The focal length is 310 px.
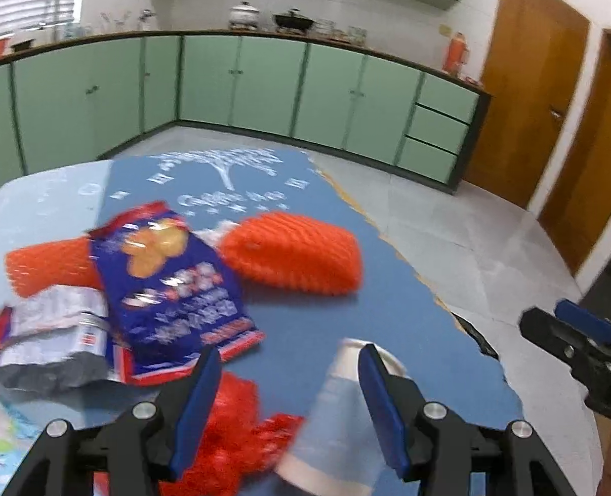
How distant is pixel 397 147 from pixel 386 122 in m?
0.184

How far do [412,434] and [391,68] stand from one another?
6.729 feet

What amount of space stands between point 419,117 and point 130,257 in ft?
6.599

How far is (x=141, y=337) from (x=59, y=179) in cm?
36.4

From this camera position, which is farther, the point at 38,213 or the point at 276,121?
the point at 276,121

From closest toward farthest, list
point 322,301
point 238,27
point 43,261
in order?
1. point 43,261
2. point 322,301
3. point 238,27

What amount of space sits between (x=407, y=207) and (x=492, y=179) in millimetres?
1348

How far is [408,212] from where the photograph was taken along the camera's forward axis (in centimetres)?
163.4

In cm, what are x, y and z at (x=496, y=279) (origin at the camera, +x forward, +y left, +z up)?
(131.0, -93.4, -13.3)

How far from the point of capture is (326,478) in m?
0.108

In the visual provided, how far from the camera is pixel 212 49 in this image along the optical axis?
1825 millimetres

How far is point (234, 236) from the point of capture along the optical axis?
0.230m

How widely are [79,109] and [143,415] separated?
178.3 centimetres

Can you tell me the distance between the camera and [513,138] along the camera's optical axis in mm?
2114

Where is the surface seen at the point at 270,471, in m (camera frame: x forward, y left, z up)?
(0.144, 0.019, -0.128)

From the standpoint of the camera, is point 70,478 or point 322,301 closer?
point 70,478

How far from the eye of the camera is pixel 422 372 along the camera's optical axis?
22.2 cm

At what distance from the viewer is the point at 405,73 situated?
1657 mm

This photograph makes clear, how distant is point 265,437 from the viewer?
0.140 m

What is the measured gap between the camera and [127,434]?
0.056 metres

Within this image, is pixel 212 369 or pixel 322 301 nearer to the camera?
pixel 212 369

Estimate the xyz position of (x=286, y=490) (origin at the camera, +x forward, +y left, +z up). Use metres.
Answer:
(0.137, 0.009, -0.136)

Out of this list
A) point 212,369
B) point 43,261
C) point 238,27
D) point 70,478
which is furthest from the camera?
point 238,27
